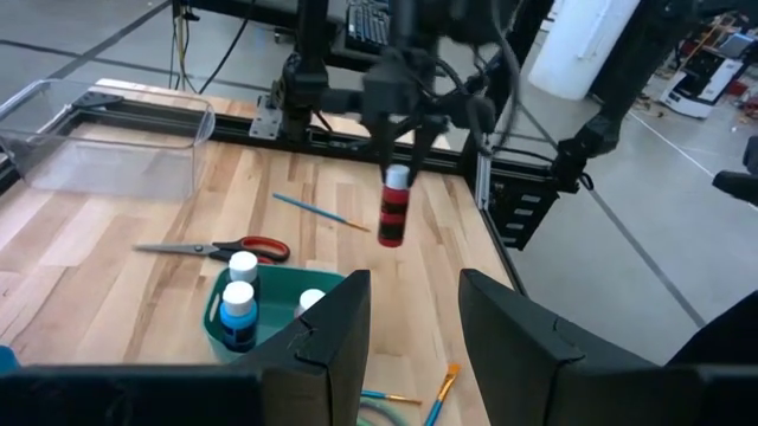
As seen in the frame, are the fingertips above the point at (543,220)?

no

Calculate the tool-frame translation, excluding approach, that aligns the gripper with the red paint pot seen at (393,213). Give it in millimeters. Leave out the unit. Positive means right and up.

[2, -98]

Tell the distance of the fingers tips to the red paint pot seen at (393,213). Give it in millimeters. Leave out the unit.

351

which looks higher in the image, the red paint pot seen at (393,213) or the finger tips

the red paint pot seen at (393,213)

